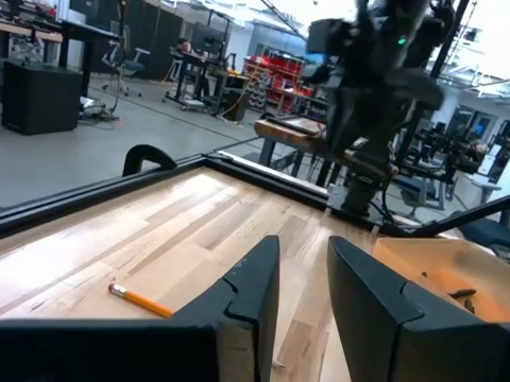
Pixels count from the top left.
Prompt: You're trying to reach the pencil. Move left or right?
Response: I'm going with left.

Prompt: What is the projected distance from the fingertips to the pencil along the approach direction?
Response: Still 19.4 cm.

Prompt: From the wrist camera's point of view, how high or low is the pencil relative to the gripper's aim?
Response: Target offset 15.3 cm down.

